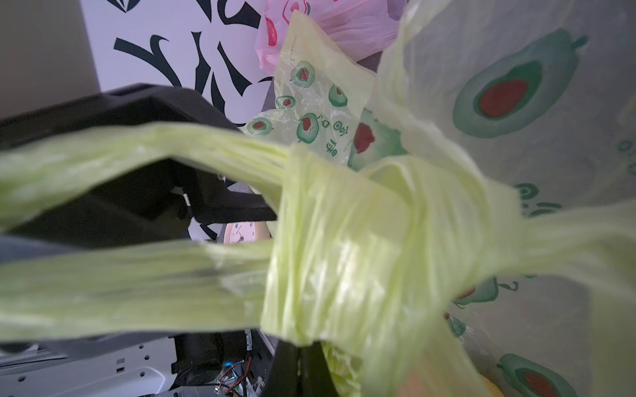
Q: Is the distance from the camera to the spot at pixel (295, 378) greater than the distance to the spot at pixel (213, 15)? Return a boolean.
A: false
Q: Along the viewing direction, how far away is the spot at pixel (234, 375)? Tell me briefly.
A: About 40.2 cm from the camera.
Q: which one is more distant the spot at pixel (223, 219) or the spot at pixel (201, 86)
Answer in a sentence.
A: The more distant is the spot at pixel (201, 86).
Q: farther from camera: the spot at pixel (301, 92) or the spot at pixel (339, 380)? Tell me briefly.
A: The spot at pixel (301, 92), I'd say.
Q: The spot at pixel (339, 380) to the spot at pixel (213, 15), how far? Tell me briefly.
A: Close to 64.4 cm.
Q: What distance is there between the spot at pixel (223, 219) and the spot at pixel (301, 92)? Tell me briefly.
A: approx 36.0 cm
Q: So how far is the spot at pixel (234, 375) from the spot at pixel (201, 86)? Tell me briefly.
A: 57.4 cm or so.
